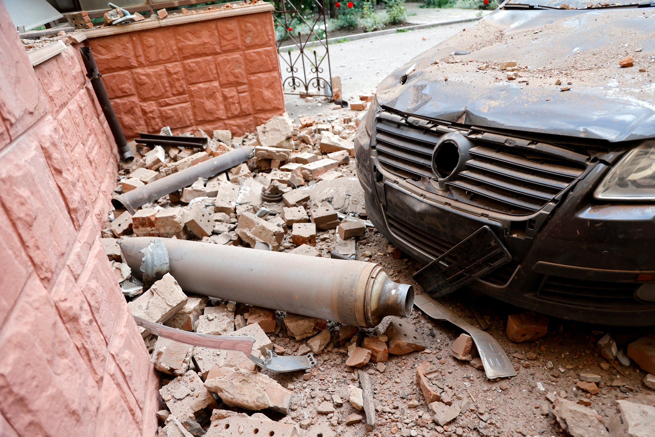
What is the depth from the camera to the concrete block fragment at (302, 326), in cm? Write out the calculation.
Edges: (284, 322), (315, 322)
True size parallel to the image plane ≈ 20.7 cm
Apparent size = 315 − 284 = 31 px
Focal length ≈ 400 px
Depth = focal length × true size ÷ apparent size = 400 × 20.7 ÷ 31 = 267.1 cm
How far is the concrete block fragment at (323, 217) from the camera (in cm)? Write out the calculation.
Edges: (311, 220), (339, 221)
True size parallel to the image plane ≈ 25.3 cm
Apparent size = √((339 − 311)² + (221 − 220)²) = 28 px
Depth = focal length × true size ÷ apparent size = 400 × 25.3 ÷ 28 = 361.4 cm
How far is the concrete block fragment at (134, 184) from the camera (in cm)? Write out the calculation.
Edges: (122, 191), (144, 183)
True size parallel to the image plane ≈ 26.2 cm
Apparent size = √((144 − 122)² + (191 − 183)²) = 23 px
Depth = focal length × true size ÷ apparent size = 400 × 26.2 ÷ 23 = 455.7 cm
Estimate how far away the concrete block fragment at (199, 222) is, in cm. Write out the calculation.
Edges: (190, 209), (210, 234)
True size parallel to the image plane ≈ 29.3 cm
Apparent size = √((210 − 190)² + (234 − 209)²) = 32 px
Depth = focal length × true size ÷ apparent size = 400 × 29.3 ÷ 32 = 366.2 cm
